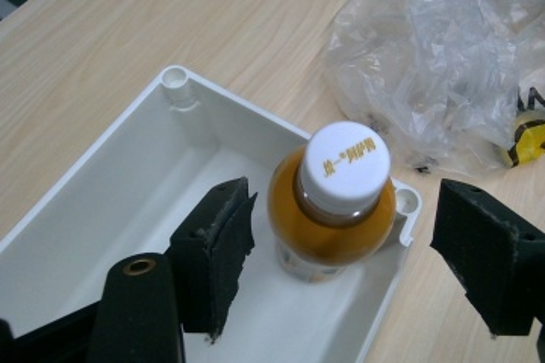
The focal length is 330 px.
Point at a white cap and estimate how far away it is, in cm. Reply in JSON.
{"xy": [344, 170], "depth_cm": 10.9}
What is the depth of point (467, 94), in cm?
26.2
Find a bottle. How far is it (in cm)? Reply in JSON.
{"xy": [332, 191], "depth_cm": 10.7}
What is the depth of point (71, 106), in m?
0.297
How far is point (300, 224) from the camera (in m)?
0.135
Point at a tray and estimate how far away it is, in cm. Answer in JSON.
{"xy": [191, 139], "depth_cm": 27.6}
